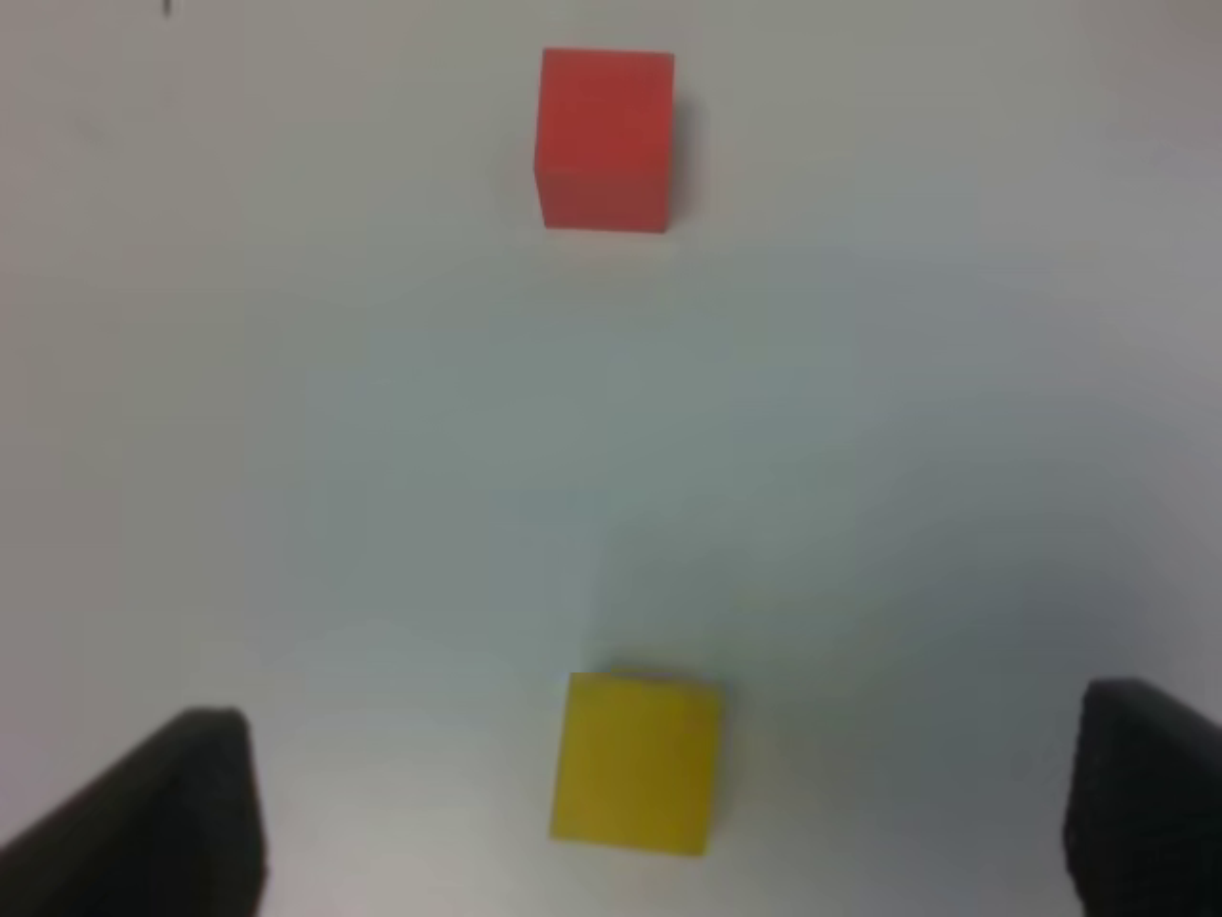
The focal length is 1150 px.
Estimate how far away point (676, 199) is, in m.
0.386
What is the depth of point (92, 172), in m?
0.400
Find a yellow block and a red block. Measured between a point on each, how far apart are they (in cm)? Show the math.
Yellow block: at (638, 746), depth ≈ 30.0 cm
Red block: at (604, 100), depth ≈ 35.5 cm
Difference in the image plane ≈ 18.5 cm
Depth difference = 35.5 − 30.0 = 5.5 cm
Straight-line distance = √(difference in the image plane² + depth difference²) = √(18.5² + 5.5²) = 19.3 cm
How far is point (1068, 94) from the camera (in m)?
0.388
